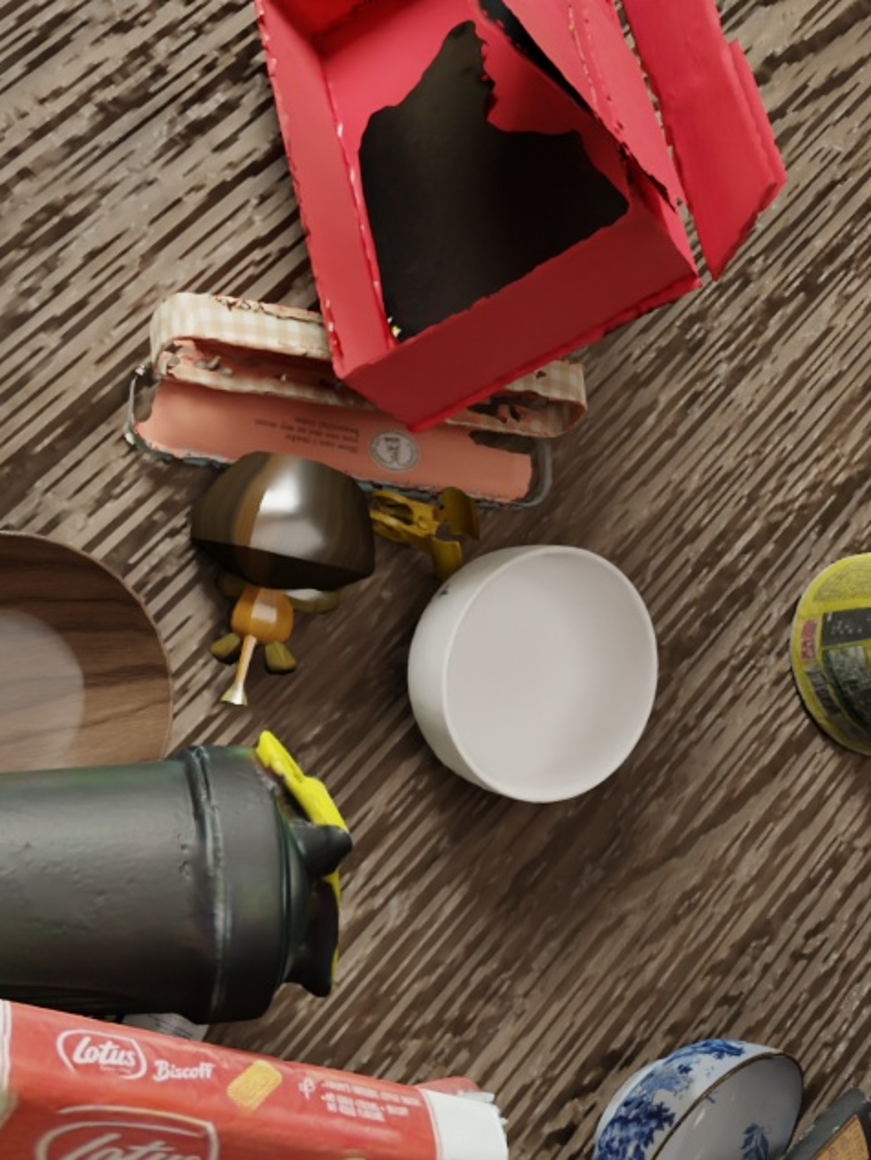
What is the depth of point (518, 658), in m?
0.66
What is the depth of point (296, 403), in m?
0.65
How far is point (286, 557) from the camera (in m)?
0.62
